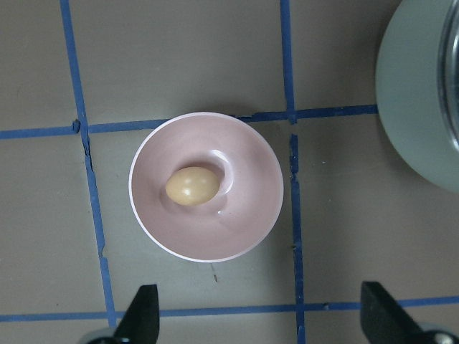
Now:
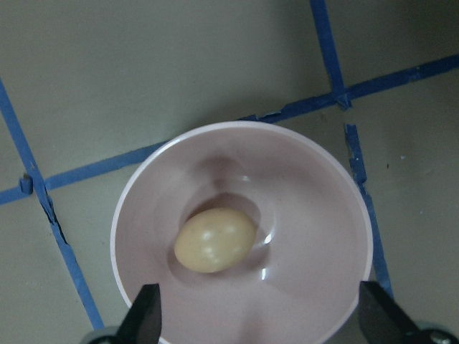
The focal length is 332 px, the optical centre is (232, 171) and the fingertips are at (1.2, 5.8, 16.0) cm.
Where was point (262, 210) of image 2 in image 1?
[226, 175]
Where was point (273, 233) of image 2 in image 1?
[229, 191]
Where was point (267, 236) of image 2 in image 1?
[225, 191]
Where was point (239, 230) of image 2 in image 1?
[208, 183]
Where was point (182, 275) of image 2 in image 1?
[166, 204]
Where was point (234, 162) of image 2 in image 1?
[215, 140]
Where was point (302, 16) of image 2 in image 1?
[276, 60]
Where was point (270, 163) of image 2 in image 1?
[237, 145]
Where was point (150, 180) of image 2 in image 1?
[160, 139]
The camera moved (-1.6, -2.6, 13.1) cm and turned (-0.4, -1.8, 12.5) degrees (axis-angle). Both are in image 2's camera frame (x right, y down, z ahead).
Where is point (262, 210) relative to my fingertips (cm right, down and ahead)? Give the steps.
Same point in image 1: (226, 175)
Lens distortion: small
Corrected for the turn = (226, 175) rotated by (0.4, 1.8, -12.5) degrees = (237, 173)
Shift in y = 173 − 210 = -37 px
Pixels from centre = 173 − 171 = 2 px
Depth = (focal length × move down − pixels from centre × move ahead) ÷ shift = (332 × (-2.6) − 2 × 13.1) ÷ (-37) = (-863.2 − 26.2) ÷ (-37) = -889.4 ÷ (-37) = 24.0 cm
Right of the camera = (x − centre x) × depth ÷ focal length = (262 − 232) × 24.0 ÷ 332 = 2.2 cm
Down from the camera = (y − centre y) × depth ÷ focal length = (210 − 171) × 24.0 ÷ 332 = 2.8 cm
Offset = (right, down, depth) − fingertips = (2.2, 2.8, 24.0) − (1.2, 5.8, 16.0) = (1.0, -3.0, 8.0) cm
Between the fingers? no
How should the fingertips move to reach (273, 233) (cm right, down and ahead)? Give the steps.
Same point in image 1: (229, 191)
Lens distortion: small
Corrected for the turn = (229, 191) rotated by (0.4, 1.8, -12.5) degrees = (243, 188)
Shift in y = 188 − 233 = -45 px
Pixels from centre = 188 − 171 = 17 px
Depth = (focal length × move down − pixels from centre × move ahead) ÷ shift = (332 × (-2.6) − 17 × 13.1) ÷ (-45) = (-863.2 − 222.7) ÷ (-45) = -1085.9 ÷ (-45) = 24.1 cm
Right of the camera = (x − centre x) × depth ÷ focal length = (273 − 232) × 24.1 ÷ 332 = 3.0 cm
Down from the camera = (y − centre y) × depth ÷ focal length = (233 − 171) × 24.1 ÷ 332 = 4.5 cm
Offset = (right, down, depth) − fingertips = (3.0, 4.5, 24.1) − (1.2, 5.8, 16.0) = (1.8, -1.3, 8.1) cm
Between the fingers? no
